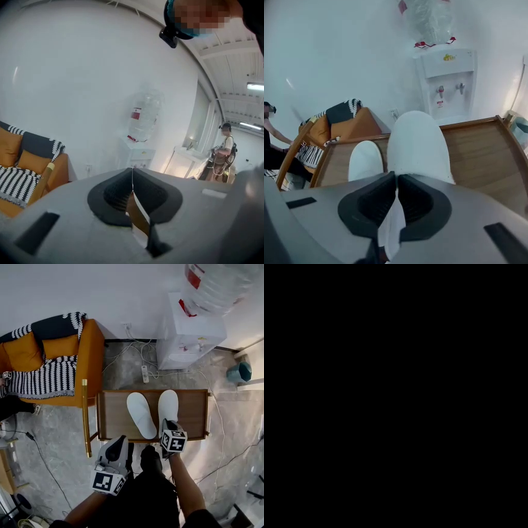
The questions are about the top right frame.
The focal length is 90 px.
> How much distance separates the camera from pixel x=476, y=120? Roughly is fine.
~20 centimetres.
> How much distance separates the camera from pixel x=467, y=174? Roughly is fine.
~15 centimetres.
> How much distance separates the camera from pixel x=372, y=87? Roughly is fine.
~73 centimetres.
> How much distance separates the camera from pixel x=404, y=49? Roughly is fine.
~48 centimetres.
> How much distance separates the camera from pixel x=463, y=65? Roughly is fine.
~29 centimetres.
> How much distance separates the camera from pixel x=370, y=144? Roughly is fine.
~28 centimetres.
